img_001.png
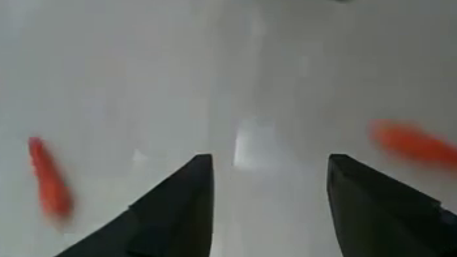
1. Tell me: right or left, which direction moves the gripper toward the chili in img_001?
Left
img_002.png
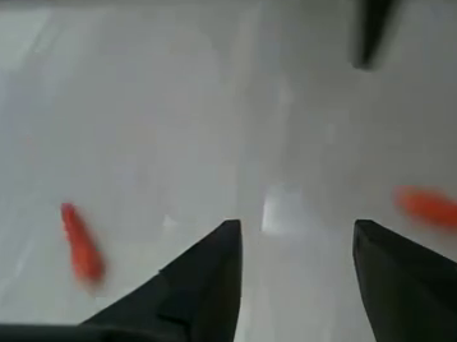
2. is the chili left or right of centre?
Left
